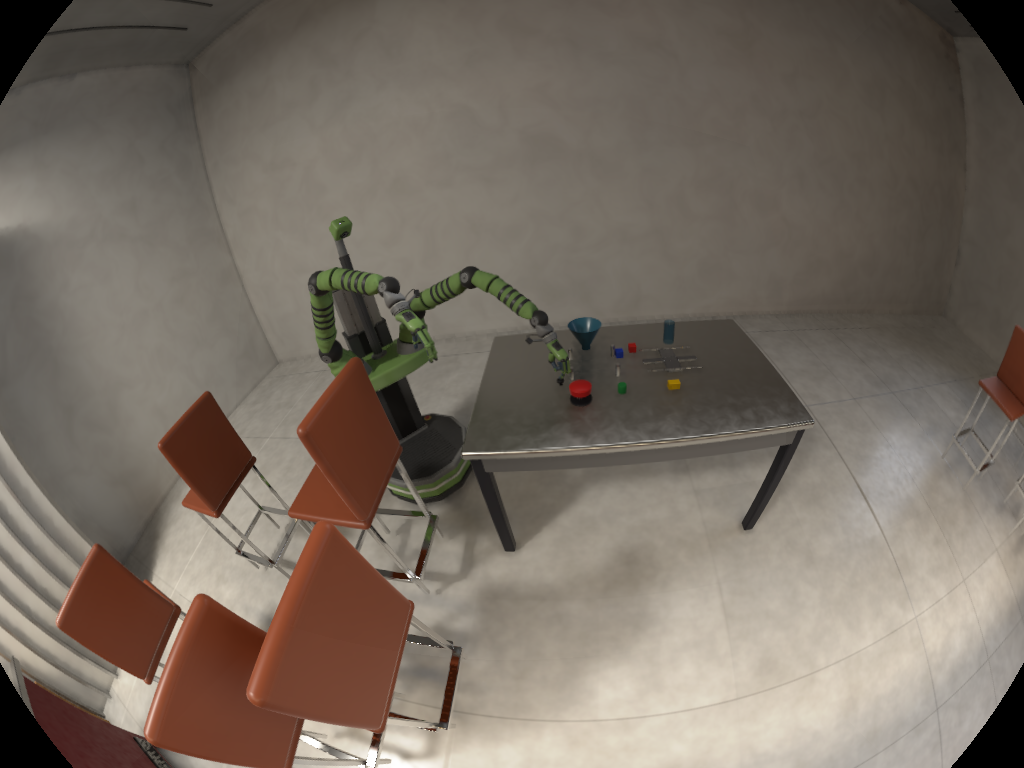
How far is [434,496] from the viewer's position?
6.458 ft

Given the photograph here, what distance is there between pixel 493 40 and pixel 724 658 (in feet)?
14.664

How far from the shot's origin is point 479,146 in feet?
8.779

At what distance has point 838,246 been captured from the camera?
8.475 ft

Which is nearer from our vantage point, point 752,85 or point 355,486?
point 355,486

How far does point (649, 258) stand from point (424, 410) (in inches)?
100.76

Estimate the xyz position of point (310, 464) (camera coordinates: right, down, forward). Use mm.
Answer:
(-1649, 659, 2501)

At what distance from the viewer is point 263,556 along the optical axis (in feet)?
4.634

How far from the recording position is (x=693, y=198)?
2.710 meters

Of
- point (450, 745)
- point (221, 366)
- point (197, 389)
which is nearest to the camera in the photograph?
point (450, 745)

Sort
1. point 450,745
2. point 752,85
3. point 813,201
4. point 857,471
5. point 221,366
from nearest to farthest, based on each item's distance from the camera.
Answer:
point 450,745, point 857,471, point 752,85, point 813,201, point 221,366

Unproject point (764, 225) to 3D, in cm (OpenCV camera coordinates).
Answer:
(259.5, -162.9, 270.0)

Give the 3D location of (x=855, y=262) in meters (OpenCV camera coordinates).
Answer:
(4.172, -1.476, 2.617)

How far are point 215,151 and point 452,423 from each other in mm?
4580

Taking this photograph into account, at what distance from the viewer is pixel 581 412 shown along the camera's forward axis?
131.6cm

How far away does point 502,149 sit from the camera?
2.680 m

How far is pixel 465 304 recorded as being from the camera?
11.969 ft

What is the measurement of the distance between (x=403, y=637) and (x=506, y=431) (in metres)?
0.800

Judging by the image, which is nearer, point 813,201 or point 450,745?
point 450,745

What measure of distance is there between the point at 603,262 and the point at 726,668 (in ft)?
10.876

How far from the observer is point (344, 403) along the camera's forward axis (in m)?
1.028

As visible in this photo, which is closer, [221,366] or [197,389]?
[197,389]

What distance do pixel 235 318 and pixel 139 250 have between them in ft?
5.541
